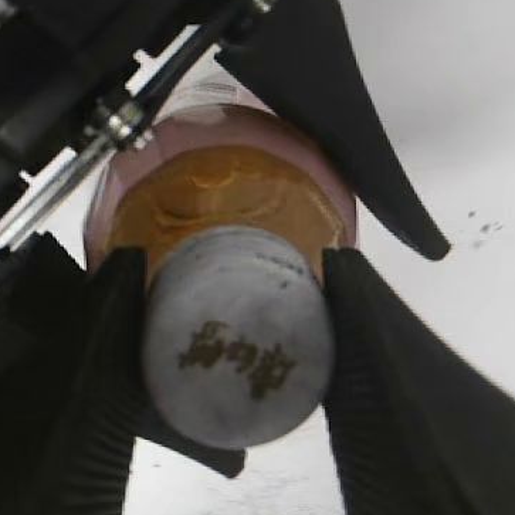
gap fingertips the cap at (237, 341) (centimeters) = 2.6
